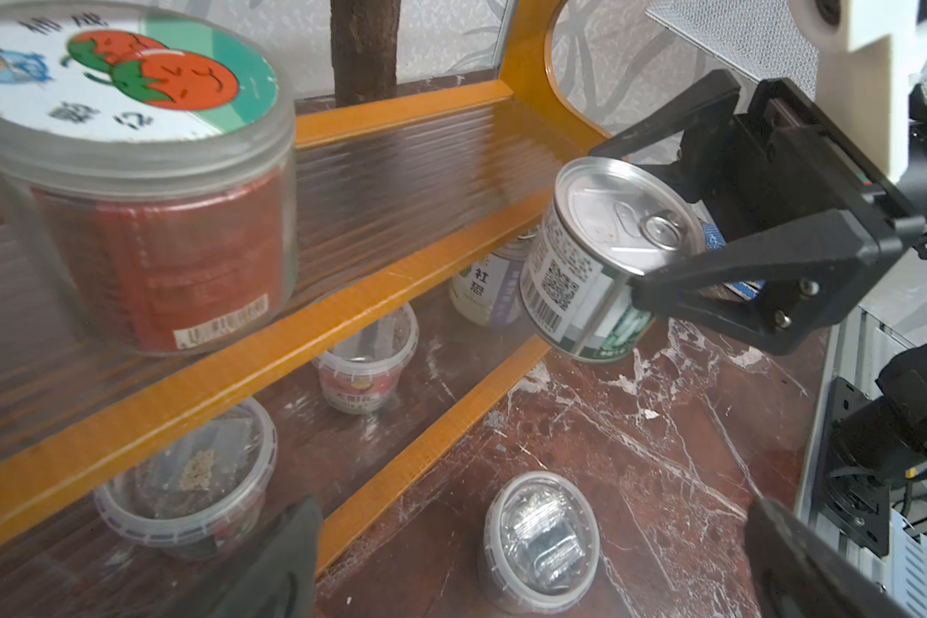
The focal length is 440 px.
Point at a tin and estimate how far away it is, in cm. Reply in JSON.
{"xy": [588, 268], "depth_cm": 18.1}
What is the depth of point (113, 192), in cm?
11.5
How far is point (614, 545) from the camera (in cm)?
32.9
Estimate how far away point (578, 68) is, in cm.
82.3
